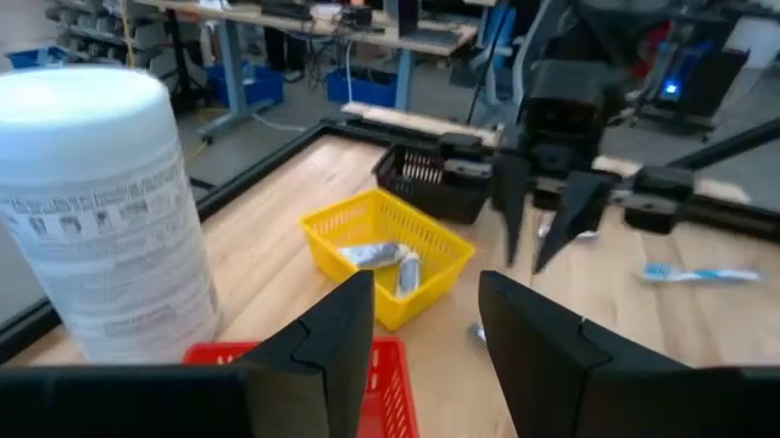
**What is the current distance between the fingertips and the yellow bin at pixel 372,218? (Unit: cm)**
Roughly 36.7 cm.

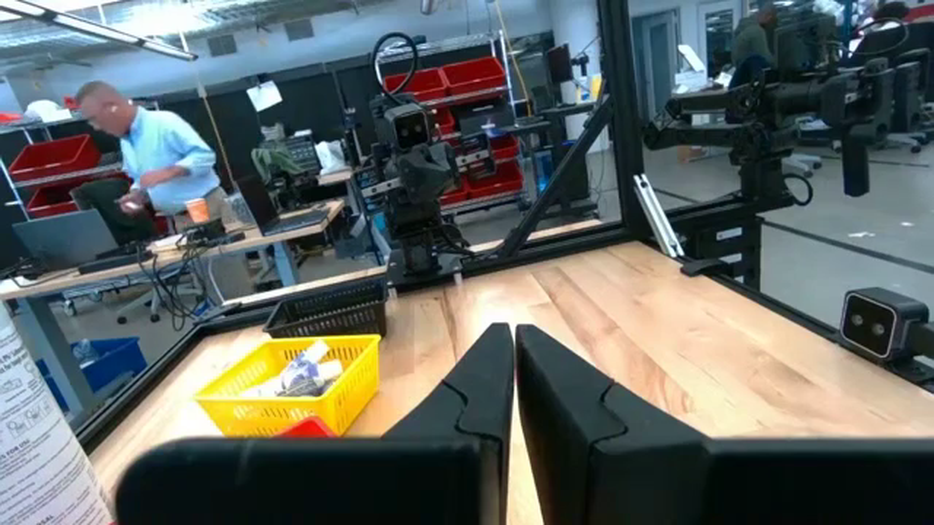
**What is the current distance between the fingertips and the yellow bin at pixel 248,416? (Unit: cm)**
Roughly 39.3 cm.

